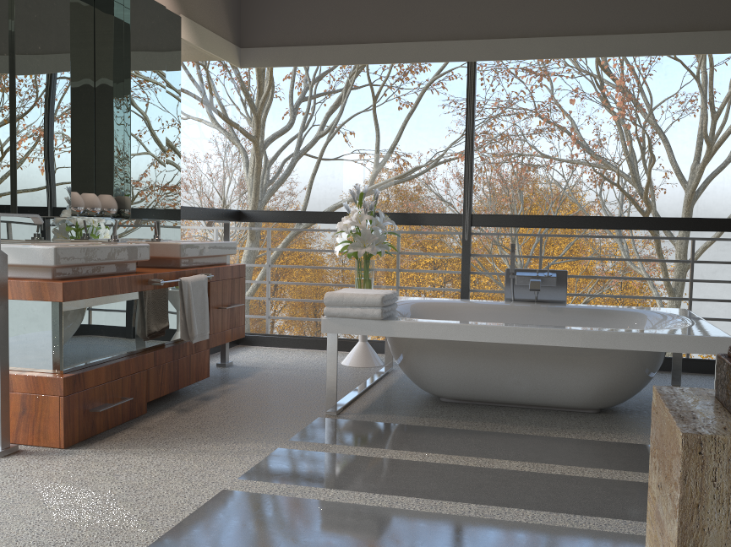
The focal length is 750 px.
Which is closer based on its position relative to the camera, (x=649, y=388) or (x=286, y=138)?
(x=649, y=388)

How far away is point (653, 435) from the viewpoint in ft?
4.14

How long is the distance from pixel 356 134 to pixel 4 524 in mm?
5950

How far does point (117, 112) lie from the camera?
4.41 m

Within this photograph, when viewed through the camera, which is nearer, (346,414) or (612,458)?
(612,458)

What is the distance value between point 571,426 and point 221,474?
69.4 inches

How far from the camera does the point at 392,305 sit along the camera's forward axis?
3.91 meters

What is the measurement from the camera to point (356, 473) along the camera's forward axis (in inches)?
115

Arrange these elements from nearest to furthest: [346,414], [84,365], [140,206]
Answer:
[84,365] → [346,414] → [140,206]

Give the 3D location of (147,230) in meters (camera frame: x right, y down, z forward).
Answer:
(-1.34, -0.27, 4.63)

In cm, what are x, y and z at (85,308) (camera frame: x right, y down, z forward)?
(-125, 16, 338)

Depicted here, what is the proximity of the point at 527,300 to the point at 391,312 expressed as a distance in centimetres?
138

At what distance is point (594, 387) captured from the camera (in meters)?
3.80

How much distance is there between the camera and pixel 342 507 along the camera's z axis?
101 inches

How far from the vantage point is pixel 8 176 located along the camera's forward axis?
3.47m

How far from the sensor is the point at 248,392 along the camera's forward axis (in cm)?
432

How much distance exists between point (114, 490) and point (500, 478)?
1.44 m

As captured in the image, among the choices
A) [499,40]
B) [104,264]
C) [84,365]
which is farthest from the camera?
[499,40]

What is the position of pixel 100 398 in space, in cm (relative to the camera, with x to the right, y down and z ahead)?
(-120, 57, 343)

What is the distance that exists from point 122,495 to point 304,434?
3.29 feet

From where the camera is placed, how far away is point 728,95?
623 inches

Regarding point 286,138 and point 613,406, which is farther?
point 286,138

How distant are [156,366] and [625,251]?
57.9 ft
